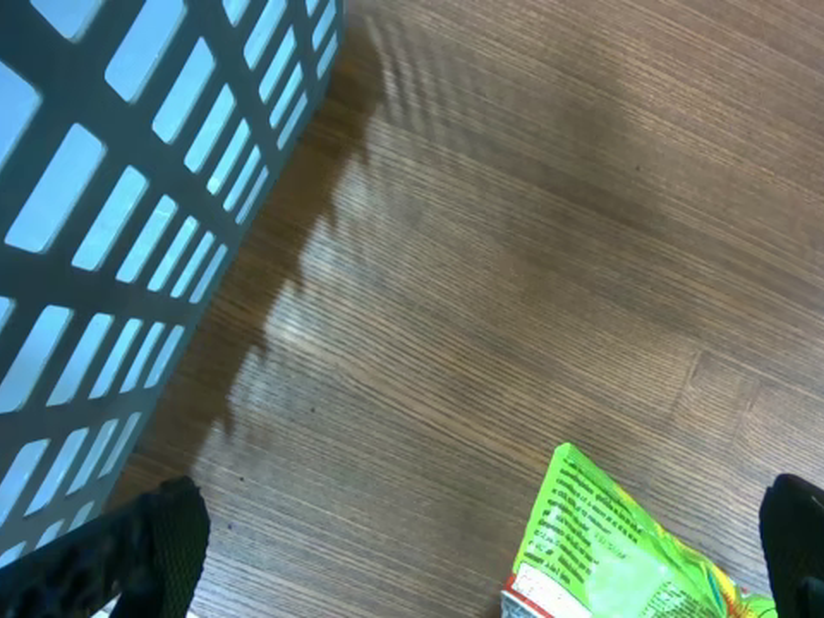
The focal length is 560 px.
[request] Approach-axis distance from fingertips to the green packet at 601,565, please. Tell me briefly.
[reply] Something like 104 mm.
[request] What planar nudge makes the fingers point straight at the green packet at 601,565? Tell me briefly.
[reply] The offset is 52 mm right and 141 mm down.
